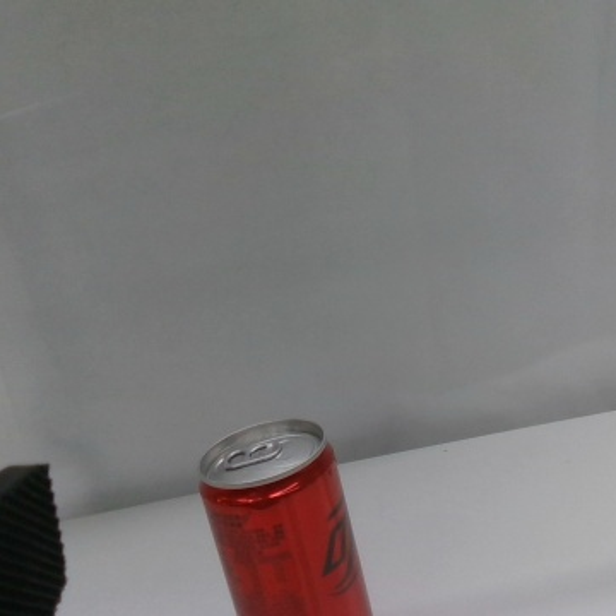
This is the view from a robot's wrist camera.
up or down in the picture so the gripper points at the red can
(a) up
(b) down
b
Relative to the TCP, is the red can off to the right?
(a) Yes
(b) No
b
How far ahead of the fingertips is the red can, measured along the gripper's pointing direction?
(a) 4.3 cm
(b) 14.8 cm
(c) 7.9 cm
b
